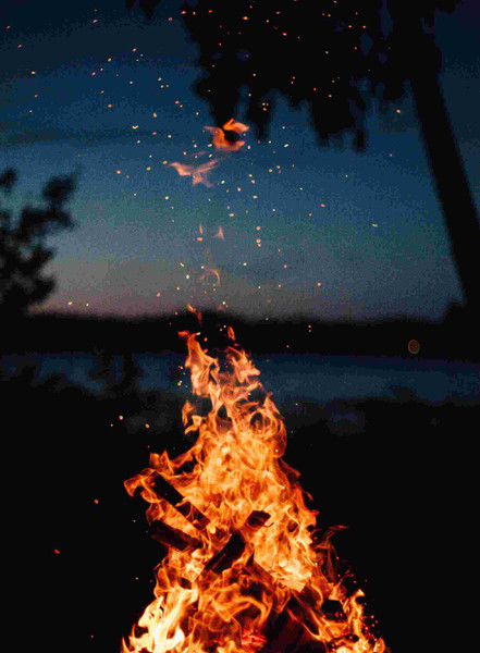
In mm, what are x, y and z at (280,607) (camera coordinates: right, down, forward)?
(203, 1417, 2609)

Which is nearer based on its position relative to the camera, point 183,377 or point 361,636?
point 361,636

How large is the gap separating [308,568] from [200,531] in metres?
0.65

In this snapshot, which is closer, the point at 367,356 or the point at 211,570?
the point at 211,570

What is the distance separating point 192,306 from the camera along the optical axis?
379 cm

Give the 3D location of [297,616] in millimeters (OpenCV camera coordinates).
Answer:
(289, 1451, 2592)

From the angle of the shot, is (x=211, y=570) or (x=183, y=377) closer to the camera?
(x=211, y=570)

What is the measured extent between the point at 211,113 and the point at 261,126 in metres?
0.54

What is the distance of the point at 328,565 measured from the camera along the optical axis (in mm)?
3041

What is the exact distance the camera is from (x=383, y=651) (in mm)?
2869

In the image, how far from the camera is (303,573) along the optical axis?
9.48 ft

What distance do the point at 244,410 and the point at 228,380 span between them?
0.27m

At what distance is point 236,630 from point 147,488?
88cm

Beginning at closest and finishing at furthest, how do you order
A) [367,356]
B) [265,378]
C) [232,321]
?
[232,321] → [265,378] → [367,356]

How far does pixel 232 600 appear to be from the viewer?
263 cm

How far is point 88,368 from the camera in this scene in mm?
6504

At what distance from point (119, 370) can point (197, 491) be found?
3.75 m

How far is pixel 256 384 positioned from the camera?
11.9 feet

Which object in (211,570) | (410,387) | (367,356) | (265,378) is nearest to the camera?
(211,570)

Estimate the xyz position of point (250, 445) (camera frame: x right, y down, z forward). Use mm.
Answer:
(69, 751, 3266)

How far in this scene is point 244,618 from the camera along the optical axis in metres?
2.60

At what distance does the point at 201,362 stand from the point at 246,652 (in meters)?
1.79

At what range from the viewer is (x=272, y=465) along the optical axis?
10.5ft
